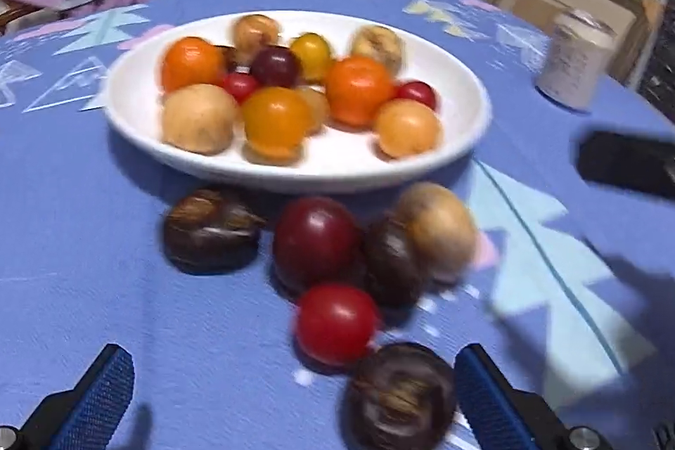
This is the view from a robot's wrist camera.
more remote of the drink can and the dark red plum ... drink can
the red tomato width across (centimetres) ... 3
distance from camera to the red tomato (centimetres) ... 15
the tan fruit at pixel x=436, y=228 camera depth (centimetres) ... 17
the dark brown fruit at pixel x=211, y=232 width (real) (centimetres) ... 4
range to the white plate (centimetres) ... 27
